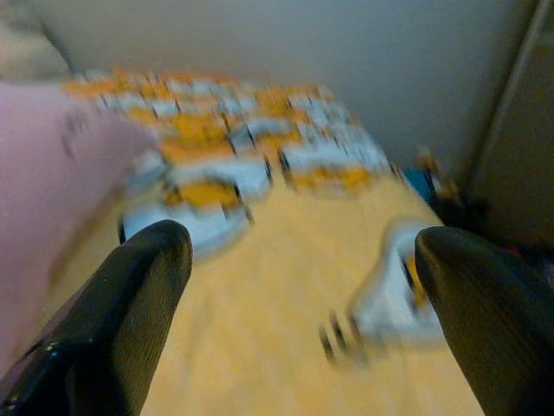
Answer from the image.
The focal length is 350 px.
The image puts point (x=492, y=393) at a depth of 2.8 inches.
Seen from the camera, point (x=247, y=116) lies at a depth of 34.5 inches.
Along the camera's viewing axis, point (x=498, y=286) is 2.7 inches out.
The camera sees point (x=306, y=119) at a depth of 34.7 inches.
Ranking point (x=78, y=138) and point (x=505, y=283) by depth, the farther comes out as point (x=78, y=138).
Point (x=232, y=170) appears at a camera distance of 21.1 inches.
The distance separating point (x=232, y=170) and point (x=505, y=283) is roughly 19.2 inches.
